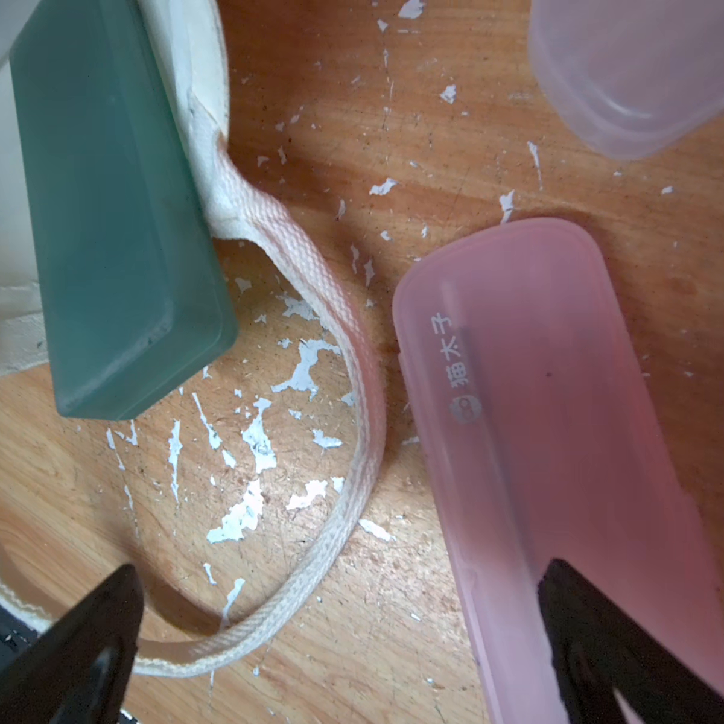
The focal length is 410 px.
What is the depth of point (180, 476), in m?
0.206
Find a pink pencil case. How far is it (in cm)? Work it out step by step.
Location: (561, 437)
Edges: (441, 521), (668, 458)
Apparent size = sqrt((668 - 441)^2 + (521 - 458)^2) = 236 px
Physical size: about 8.1 cm
Depth = focal length * physical size / apparent size = 410 * 8.1 / 236 = 14.1 cm
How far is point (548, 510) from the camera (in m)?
0.146
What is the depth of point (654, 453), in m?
0.140
